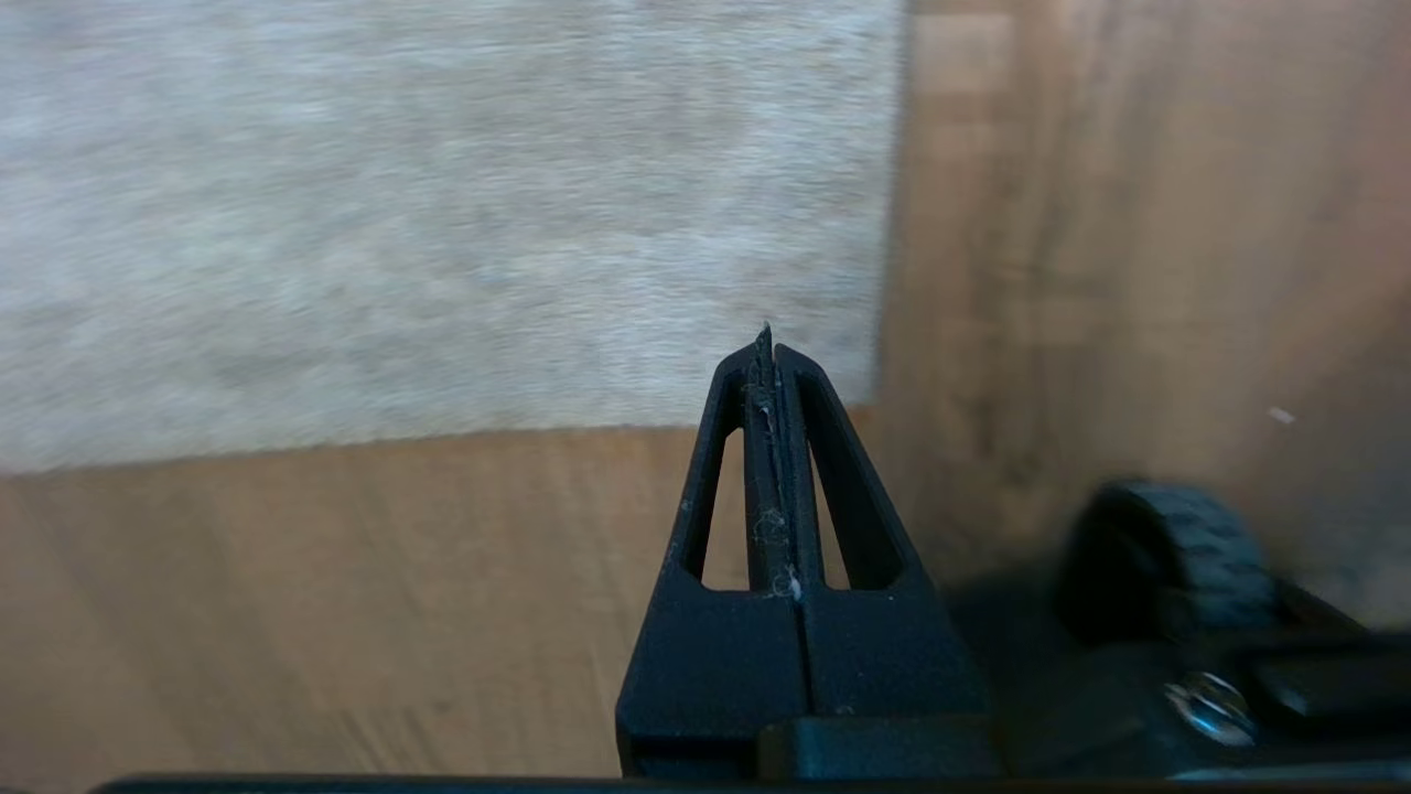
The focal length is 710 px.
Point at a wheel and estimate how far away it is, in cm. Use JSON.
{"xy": [1163, 577], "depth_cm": 47.1}
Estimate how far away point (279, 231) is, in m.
0.422
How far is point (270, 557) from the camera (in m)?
0.561
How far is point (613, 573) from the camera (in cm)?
58.1
